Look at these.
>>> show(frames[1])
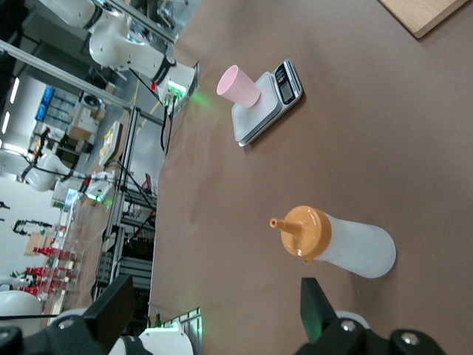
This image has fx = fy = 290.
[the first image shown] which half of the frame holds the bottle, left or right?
right

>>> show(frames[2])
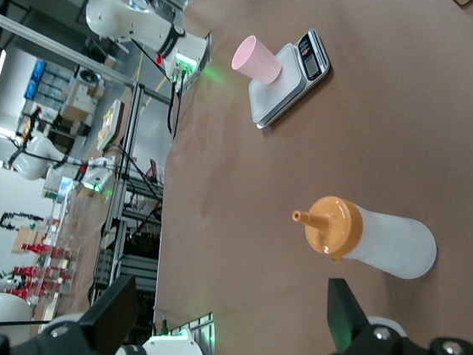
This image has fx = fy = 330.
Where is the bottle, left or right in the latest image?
right

